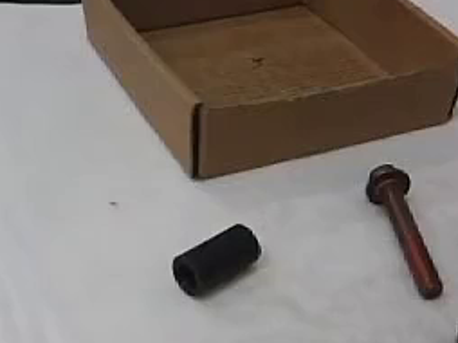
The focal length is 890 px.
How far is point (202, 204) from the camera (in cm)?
40.1
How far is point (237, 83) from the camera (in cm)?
48.3
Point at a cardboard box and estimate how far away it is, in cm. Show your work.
Pixel: (262, 55)
Edge pixels: (119, 81), (432, 18)
Apparent size = √((432 − 119)² + (81 − 18)²) = 319 px
Physical size ≈ 16.7 cm
Distance from the camera = focal length × physical size ÷ apparent size = 890 × 16.7 ÷ 319 = 46.6 cm
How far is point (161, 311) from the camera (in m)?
0.346
